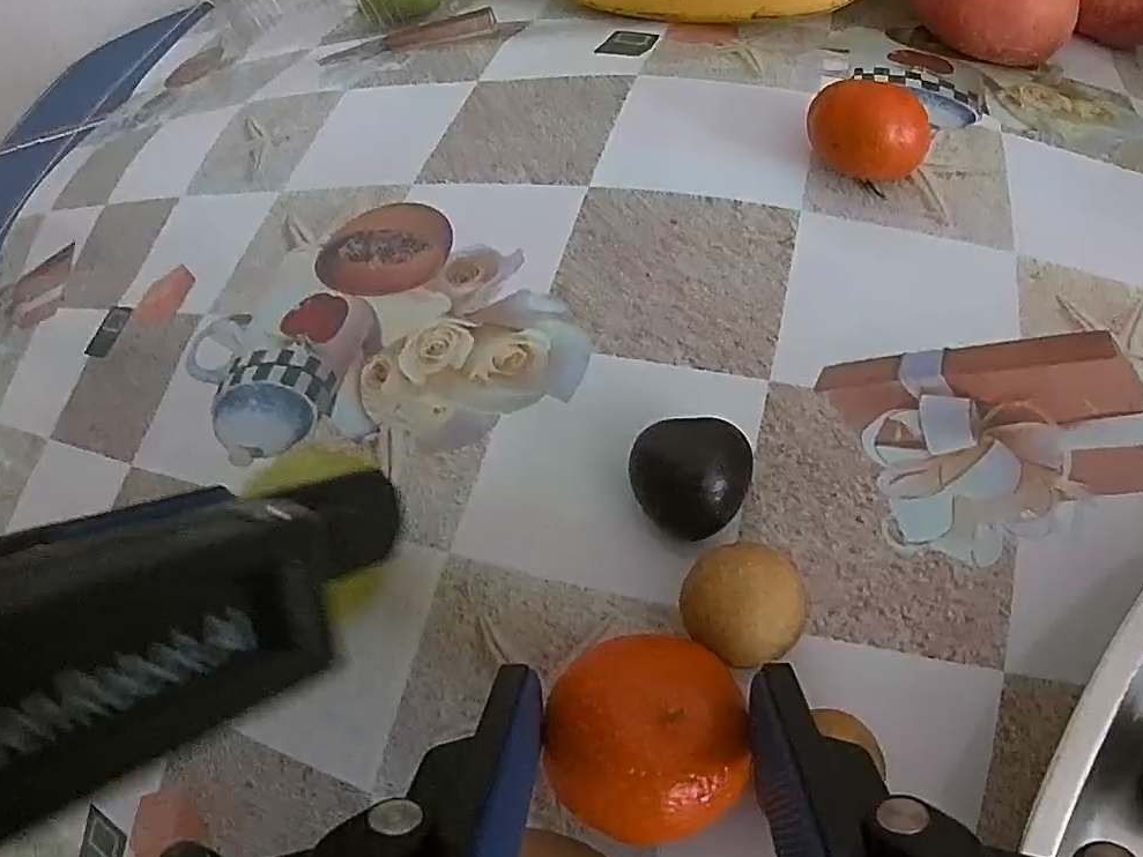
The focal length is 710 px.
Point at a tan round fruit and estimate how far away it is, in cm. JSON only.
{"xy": [743, 605], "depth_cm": 13.5}
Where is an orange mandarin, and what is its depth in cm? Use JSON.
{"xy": [648, 738], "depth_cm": 11.9}
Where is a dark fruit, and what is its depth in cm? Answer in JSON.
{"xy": [691, 478], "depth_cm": 15.1}
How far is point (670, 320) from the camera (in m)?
0.188
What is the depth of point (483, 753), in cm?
9.5
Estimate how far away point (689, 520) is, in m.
0.153
